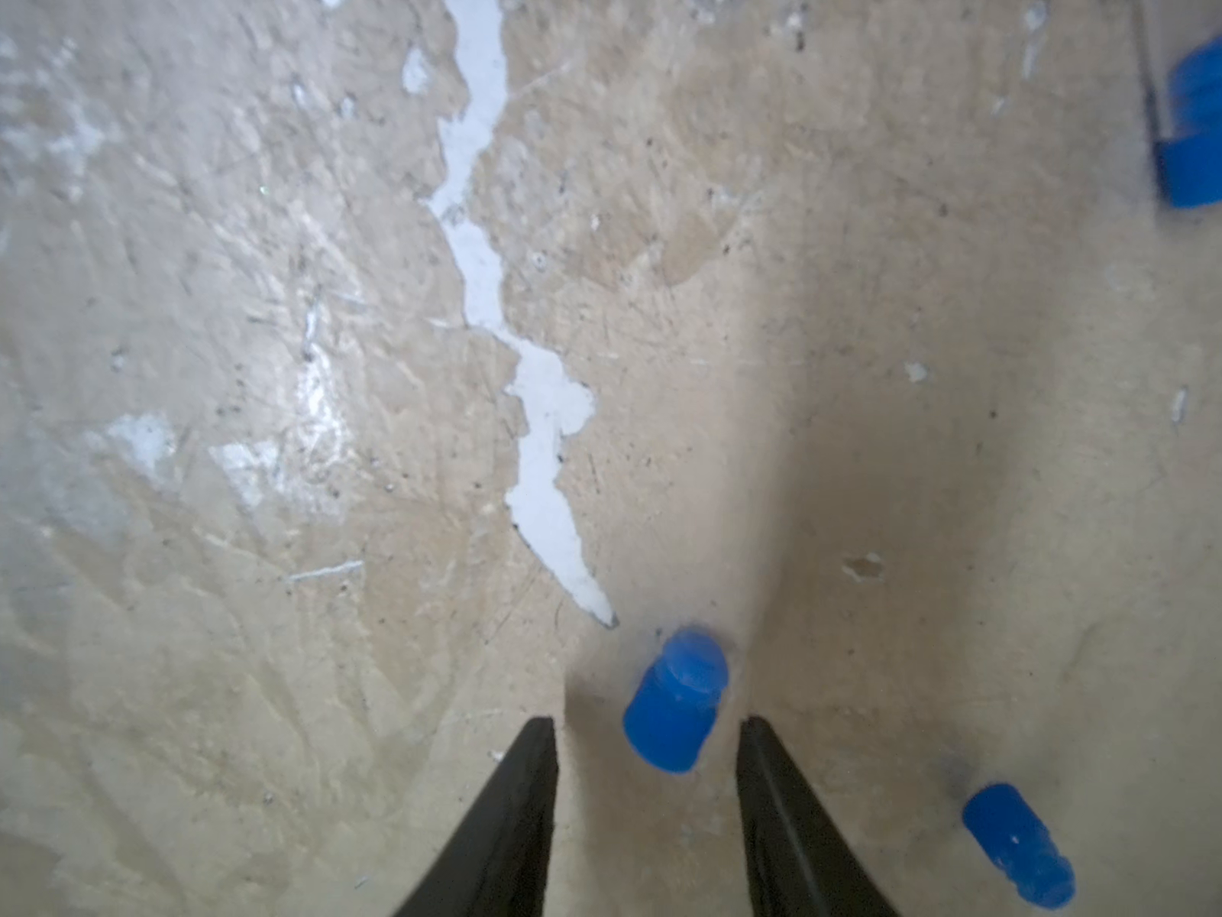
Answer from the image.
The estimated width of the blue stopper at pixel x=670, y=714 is 15 mm.
